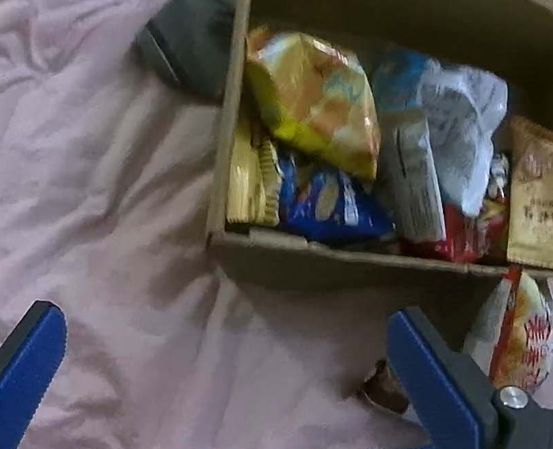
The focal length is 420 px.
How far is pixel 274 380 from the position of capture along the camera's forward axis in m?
0.223

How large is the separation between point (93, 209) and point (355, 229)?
6.34 inches

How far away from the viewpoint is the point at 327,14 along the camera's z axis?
0.279 metres

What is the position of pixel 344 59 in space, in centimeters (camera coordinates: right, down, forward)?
(3.9, -9.0, 21.8)

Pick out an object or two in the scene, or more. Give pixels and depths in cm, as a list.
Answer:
- pink bed cover (100, 165): 26.3 cm

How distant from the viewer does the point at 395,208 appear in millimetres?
246

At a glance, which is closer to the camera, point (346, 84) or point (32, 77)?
point (346, 84)

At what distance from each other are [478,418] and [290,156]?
6.97 inches

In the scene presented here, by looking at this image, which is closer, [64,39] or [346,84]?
[346,84]

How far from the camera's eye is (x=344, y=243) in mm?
247

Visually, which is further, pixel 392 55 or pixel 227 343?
pixel 392 55

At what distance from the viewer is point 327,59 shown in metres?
0.215

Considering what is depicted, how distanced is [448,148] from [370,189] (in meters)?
0.056

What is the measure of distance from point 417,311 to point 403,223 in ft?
0.472

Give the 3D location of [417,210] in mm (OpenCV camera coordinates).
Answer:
(82, -7, 236)

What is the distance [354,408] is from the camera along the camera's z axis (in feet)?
0.733

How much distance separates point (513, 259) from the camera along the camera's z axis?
231mm

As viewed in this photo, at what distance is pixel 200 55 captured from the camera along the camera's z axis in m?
0.292
